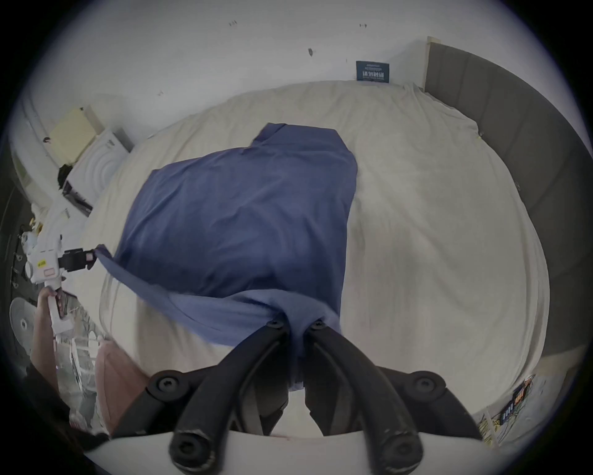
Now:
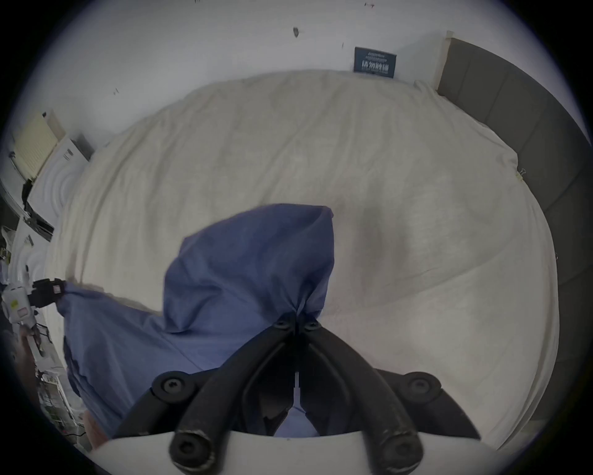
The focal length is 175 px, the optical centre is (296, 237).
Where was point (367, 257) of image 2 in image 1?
[350, 165]
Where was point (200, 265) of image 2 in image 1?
[271, 169]
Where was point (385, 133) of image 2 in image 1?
[366, 119]
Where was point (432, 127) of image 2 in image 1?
[402, 113]
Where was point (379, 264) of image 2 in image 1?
[355, 167]
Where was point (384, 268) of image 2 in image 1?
[358, 168]
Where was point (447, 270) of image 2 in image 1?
[396, 171]
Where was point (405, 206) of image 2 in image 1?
[371, 147]
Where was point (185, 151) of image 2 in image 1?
[245, 132]
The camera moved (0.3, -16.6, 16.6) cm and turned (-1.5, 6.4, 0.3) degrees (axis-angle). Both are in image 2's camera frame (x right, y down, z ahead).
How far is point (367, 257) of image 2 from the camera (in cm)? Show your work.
Same point in image 1: (350, 165)
Lens distortion: too large to triangulate
Estimated depth ≈ 14.8 cm
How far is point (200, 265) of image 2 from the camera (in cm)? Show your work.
Same point in image 1: (271, 169)
Lens distortion: too large to triangulate
Estimated depth ≈ 14.7 cm
